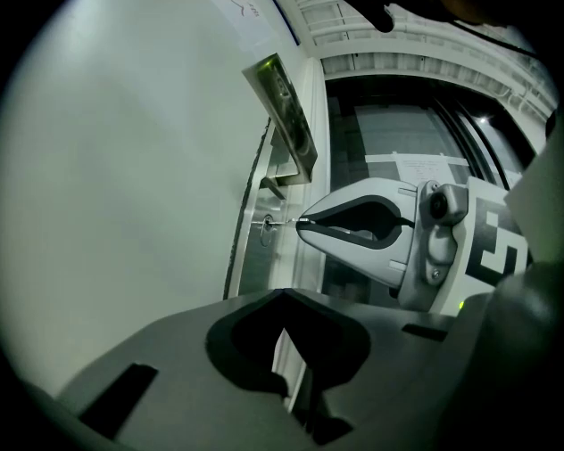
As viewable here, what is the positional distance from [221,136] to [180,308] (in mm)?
144

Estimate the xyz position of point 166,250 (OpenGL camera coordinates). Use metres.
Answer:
(-0.073, -0.016, -0.069)

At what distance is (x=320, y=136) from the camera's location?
291mm

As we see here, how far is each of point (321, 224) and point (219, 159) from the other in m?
0.11

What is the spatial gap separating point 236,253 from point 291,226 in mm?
93

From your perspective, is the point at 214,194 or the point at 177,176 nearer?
the point at 177,176

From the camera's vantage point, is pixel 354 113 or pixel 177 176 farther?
pixel 354 113

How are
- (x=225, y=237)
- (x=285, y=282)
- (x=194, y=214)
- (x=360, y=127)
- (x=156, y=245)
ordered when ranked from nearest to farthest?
(x=156, y=245) → (x=194, y=214) → (x=225, y=237) → (x=285, y=282) → (x=360, y=127)

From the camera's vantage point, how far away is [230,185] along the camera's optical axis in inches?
4.66

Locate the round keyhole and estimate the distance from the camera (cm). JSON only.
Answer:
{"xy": [266, 225], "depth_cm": 14.9}

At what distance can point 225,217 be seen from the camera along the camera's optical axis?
0.375 feet

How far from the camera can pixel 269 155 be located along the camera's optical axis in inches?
5.74

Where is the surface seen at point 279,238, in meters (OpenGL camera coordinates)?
(-0.003, -0.017, -0.174)

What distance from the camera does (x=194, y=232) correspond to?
0.09 meters

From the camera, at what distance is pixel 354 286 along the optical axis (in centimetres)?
46.3

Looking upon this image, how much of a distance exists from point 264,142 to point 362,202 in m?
0.14

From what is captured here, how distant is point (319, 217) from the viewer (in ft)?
0.40

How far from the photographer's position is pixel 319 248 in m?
0.12

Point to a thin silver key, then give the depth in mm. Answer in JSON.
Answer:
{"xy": [284, 224], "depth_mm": 183}
